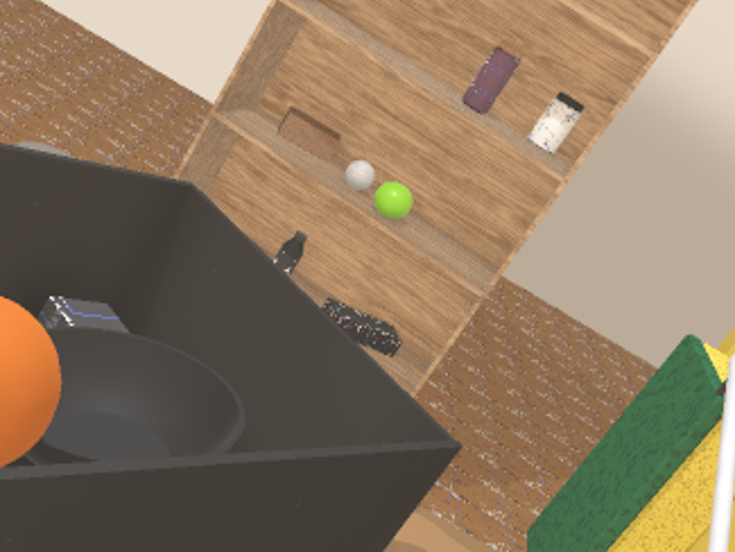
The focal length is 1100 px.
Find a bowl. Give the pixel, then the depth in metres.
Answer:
(134,401), 0.596 metres

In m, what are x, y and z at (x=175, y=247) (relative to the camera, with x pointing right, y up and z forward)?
(-0.127, 0.019, 0.722)

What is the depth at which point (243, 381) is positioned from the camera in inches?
26.76

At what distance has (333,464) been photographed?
0.507 m

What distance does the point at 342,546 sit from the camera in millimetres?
575

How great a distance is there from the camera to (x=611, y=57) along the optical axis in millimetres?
2509

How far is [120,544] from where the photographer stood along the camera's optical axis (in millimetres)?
425

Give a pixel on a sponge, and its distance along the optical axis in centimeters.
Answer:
[641, 498], 41.5 centimeters

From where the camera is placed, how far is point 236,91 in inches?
98.05

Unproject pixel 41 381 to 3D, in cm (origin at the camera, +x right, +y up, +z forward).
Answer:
(-13.5, -4.3, 44.4)

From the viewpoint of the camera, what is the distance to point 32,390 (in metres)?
0.439

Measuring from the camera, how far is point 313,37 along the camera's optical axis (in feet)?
8.687
